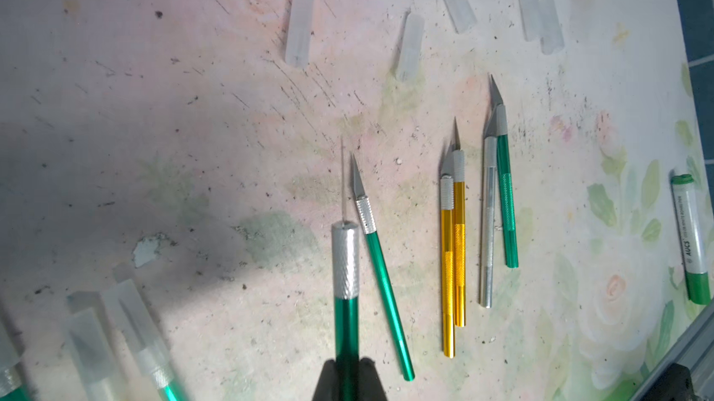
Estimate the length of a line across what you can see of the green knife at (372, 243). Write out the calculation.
Real size ≈ 13.0 cm
Endpoints: (351, 163), (410, 380)
Size in the image = √((410 - 351)² + (380 - 163)²) = 225 px
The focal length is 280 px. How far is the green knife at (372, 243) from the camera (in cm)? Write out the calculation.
Depth = focal length · real size / size in the image = 280 · 13.0 / 225 = 16.2 cm
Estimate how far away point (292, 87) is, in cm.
15.4
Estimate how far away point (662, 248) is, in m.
0.29
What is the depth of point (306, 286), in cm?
15.8
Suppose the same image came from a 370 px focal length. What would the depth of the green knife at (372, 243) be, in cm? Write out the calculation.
Depth = focal length · real size / size in the image = 370 · 13.0 / 225 = 21.4 cm
